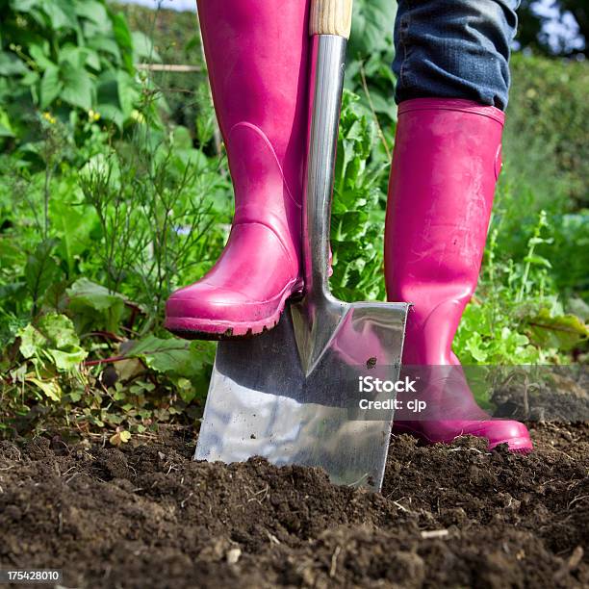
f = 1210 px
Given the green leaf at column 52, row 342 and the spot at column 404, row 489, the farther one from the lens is the green leaf at column 52, row 342.
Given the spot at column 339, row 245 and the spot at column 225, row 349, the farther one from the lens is the spot at column 339, row 245.
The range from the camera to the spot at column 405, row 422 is one hundred twenty-nine centimetres.
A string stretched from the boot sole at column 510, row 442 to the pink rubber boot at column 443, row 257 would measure twenty-one centimetres.
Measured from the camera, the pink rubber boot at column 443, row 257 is one hundred twenty-nine centimetres away.
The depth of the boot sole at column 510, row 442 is one hundred twenty-five centimetres.
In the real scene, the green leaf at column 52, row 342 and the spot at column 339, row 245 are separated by thirty-six centimetres, point to point.
